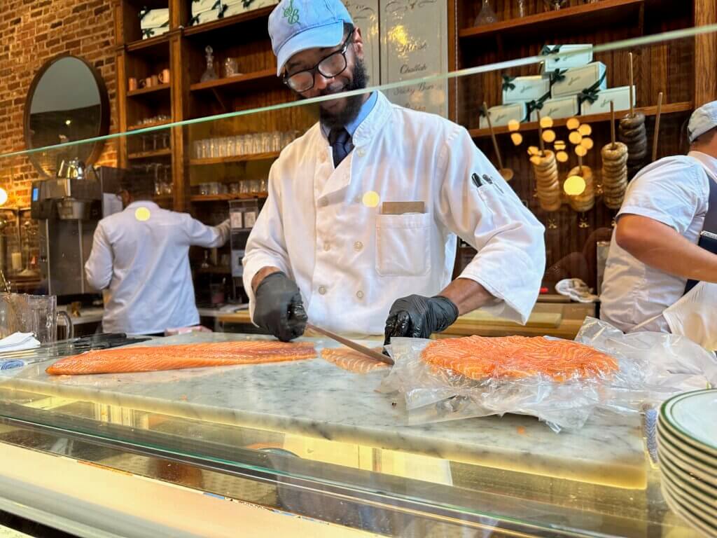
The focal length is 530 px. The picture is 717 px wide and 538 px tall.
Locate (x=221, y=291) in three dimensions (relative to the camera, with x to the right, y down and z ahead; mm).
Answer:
(-451, 75, 1748)

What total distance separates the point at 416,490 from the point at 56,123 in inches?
212

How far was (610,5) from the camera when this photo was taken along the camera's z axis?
9.04 feet

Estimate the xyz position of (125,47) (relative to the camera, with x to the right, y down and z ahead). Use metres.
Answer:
(-1.88, -1.79, 4.28)

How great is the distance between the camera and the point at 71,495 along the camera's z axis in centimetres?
81

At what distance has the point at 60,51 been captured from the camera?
495 cm

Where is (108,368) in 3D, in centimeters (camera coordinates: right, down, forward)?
(-50, 20, 106)

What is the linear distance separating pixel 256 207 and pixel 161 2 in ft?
12.0

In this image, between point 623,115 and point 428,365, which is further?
point 623,115

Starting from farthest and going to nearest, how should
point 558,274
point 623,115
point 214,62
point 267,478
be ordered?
point 214,62
point 558,274
point 623,115
point 267,478

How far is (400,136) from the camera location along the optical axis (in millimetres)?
1362

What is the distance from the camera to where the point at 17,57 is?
522cm

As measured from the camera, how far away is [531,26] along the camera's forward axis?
2.98 meters

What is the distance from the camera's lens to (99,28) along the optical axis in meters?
4.72

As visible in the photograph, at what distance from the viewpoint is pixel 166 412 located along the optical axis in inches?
33.8

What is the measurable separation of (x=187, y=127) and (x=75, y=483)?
80cm

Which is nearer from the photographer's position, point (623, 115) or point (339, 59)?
point (623, 115)

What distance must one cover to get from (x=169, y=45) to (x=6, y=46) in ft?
7.93

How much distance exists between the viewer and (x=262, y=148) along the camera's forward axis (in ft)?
4.78

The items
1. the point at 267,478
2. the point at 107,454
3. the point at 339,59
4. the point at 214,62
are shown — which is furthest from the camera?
the point at 214,62

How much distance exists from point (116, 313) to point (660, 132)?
233cm

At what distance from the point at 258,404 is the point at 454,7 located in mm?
2872

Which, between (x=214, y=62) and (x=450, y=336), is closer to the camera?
(x=450, y=336)
